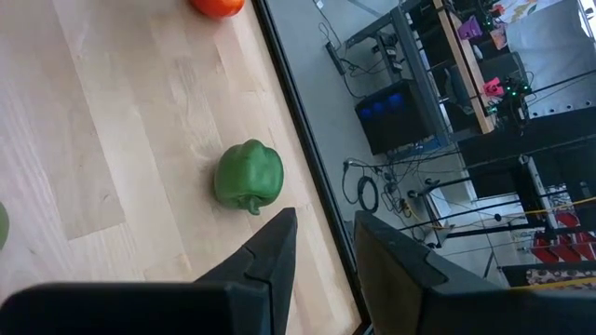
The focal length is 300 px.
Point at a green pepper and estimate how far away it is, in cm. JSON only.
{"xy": [249, 172], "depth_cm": 33.7}
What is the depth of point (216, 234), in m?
0.360
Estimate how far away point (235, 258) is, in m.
0.068
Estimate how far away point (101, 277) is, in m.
0.266
